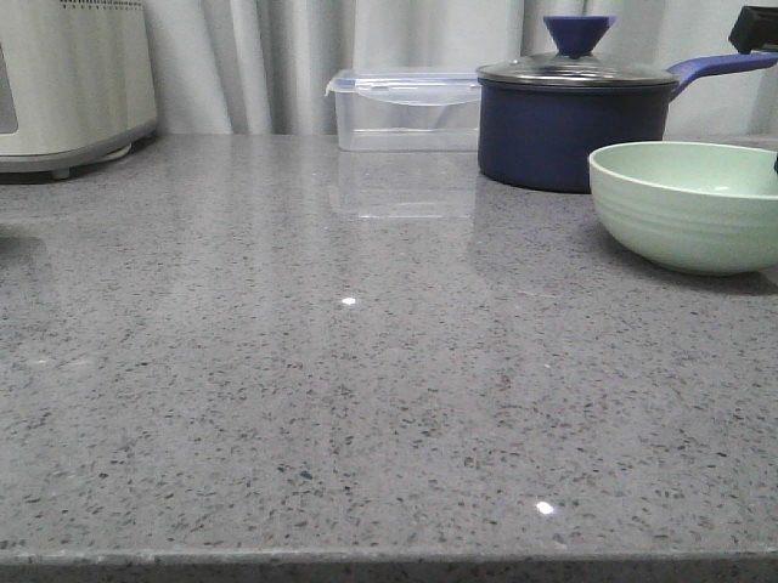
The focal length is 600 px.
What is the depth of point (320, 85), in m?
0.76
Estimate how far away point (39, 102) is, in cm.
49.2
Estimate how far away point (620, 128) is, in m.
0.47
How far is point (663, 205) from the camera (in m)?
0.30
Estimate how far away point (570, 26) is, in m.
0.50
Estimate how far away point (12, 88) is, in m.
0.48
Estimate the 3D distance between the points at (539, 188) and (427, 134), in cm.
34.7
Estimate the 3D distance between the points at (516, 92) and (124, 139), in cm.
38.5
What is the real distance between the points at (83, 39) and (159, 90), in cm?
20.7
